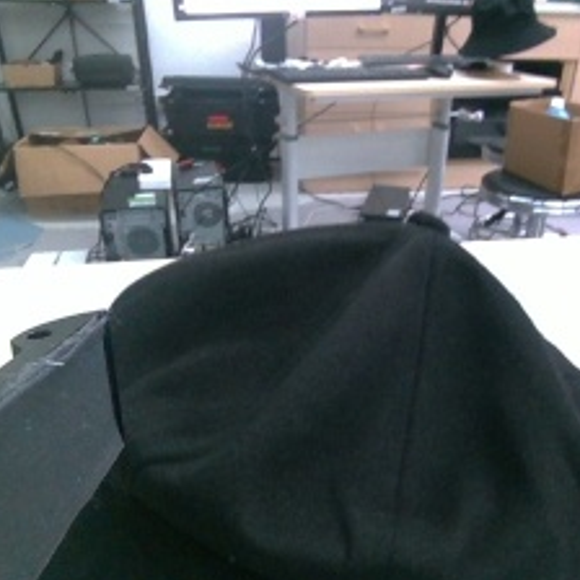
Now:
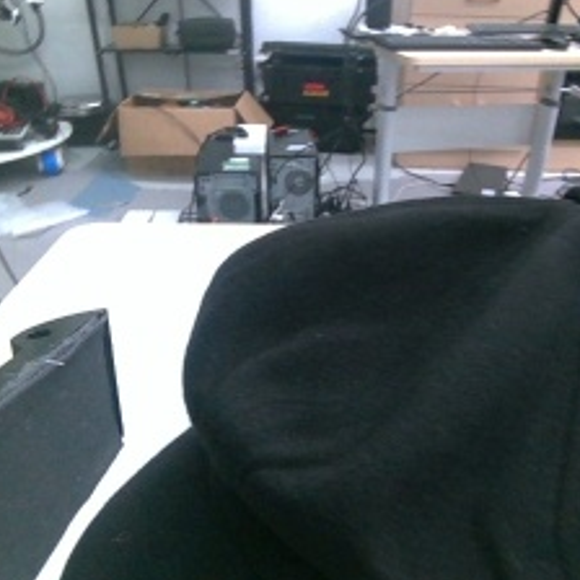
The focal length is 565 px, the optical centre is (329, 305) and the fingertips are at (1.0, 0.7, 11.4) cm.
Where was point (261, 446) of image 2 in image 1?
[149, 448]
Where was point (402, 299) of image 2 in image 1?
[276, 318]
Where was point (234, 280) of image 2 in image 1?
[127, 313]
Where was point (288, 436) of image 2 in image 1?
[173, 438]
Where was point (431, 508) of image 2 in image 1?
[291, 481]
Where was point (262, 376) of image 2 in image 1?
[151, 392]
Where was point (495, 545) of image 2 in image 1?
[344, 504]
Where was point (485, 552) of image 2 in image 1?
[336, 511]
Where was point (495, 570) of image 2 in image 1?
[343, 522]
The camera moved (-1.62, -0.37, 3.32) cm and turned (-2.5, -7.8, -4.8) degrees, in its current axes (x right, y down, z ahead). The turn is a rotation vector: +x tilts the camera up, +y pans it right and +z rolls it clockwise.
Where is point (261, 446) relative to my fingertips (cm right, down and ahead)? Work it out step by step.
Match in image 1: (149, 448)
Lens distortion: small
Without the rotation = (149, 448) rotated by (2.5, 7.8, 4.8) degrees = (222, 406)
Shift in y = 406 - 446 = -40 px
Pixels from centre = 406 - 305 = 101 px
Depth = (focal length * move down - pixels from centre * move ahead) / shift = (565 * (-0.37) - 101 * 3.32) / (-40) = (-209.05 - 335.32) / (-40) = -544.37 / (-40) = 13.6 cm
Right of the camera = (x - centre x) * depth / focal length = (261 - 329) * 13.6 / 565 = -1.6 cm
Down from the camera = (y - centre y) * depth / focal length = (446 - 305) * 13.6 / 565 = 3.4 cm
Offset = (right, down, depth) - fingertips = (-1.6, 3.4, 13.6) - (1.0, 0.7, 11.4) = (-2.6, 2.7, 2.2) cm
Between the fingers? no
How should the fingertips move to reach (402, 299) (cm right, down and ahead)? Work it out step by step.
Match in image 1: (276, 318)
Lens distortion: small
Without the rotation = (276, 318) rotated by (2.5, 7.8, 4.8) degrees = (353, 292)
Shift in x = 353 - 402 = -49 px
Pixels from centre = 353 - 329 = 24 px
Depth = (focal length * move right - pixels from centre * move ahead) / shift = (565 * (-1.62) - 24 * 3.32) / (-49) = (-915.3 - 79.68) / (-49) = -994.98 / (-49) = 20.3 cm
Right of the camera = (x - centre x) * depth / focal length = (402 - 329) * 20.3 / 565 = 2.6 cm
Down from the camera = (y - centre y) * depth / focal length = (299 - 305) * 20.3 / 565 = -0.2 cm
Offset = (right, down, depth) - fingertips = (2.6, -0.2, 20.3) - (1.0, 0.7, 11.4) = (1.6, -0.9, 8.9) cm
Between the fingers? no
